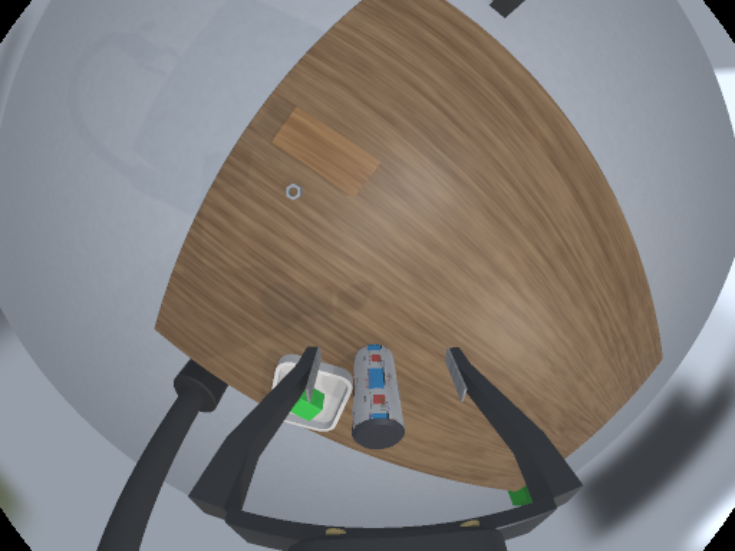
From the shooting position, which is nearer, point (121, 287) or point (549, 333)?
point (549, 333)

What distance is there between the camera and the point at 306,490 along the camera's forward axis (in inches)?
79.13

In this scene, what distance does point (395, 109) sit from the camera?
0.825ft

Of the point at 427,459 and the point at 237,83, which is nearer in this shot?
the point at 427,459

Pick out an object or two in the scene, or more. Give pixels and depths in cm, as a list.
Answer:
- nut [289,192]: 27.5 cm
- can [376,399]: 25.2 cm
- tray [323,386]: 37.4 cm
- block [326,151]: 23.6 cm
- cube [312,408]: 34.3 cm

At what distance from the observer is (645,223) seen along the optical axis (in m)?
1.14

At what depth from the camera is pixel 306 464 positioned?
1.81 metres

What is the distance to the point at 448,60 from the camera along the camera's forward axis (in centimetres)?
22.8

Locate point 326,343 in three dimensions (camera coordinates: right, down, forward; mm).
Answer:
(-55, 91, 350)

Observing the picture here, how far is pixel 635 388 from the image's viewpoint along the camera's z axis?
45.1cm

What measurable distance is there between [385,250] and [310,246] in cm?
8.5

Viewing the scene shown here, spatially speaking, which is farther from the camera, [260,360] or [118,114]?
[118,114]

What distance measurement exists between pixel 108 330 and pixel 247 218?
2.19 meters

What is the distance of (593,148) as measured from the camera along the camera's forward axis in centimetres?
100.4

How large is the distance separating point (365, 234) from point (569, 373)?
1.526 feet

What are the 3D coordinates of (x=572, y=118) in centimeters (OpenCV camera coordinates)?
(107.1, -82.3, 95.6)

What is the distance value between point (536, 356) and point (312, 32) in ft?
4.59

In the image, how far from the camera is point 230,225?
29.2cm
